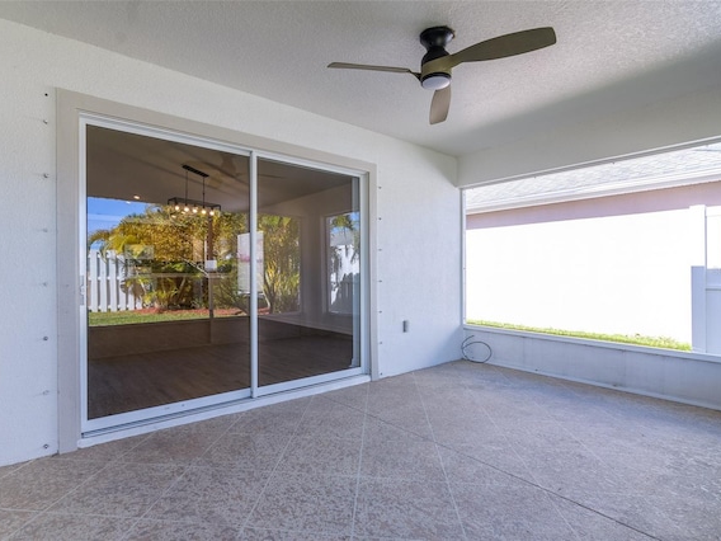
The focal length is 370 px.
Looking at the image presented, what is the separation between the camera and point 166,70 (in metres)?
2.70

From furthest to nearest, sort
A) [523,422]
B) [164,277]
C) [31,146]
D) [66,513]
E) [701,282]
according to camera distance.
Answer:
[164,277], [701,282], [523,422], [31,146], [66,513]

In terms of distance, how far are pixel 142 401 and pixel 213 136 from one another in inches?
88.1

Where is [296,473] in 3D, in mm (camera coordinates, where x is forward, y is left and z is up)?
(2124, 376, -1183)

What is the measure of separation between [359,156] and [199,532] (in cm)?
337

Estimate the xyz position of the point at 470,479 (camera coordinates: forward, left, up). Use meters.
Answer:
(2.07, -0.62, -1.17)

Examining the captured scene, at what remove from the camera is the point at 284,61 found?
2610 millimetres

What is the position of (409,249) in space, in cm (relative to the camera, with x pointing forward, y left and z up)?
(438, -58, 25)

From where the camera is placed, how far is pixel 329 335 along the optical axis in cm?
439

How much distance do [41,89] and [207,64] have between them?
104cm

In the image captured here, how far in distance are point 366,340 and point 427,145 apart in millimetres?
2451

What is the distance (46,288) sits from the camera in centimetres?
225

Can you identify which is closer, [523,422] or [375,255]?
[523,422]

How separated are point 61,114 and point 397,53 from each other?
224 centimetres

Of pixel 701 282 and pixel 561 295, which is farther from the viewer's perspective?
pixel 561 295

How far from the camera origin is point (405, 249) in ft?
14.2

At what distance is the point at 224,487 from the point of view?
1.98m

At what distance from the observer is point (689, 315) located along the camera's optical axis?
3582mm

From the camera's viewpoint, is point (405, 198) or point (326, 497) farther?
point (405, 198)

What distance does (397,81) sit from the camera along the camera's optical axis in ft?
9.49

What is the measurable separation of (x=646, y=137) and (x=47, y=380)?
5.09 meters

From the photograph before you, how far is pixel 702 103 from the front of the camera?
3.12 m

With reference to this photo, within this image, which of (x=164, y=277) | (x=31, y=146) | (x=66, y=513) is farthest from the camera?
(x=164, y=277)
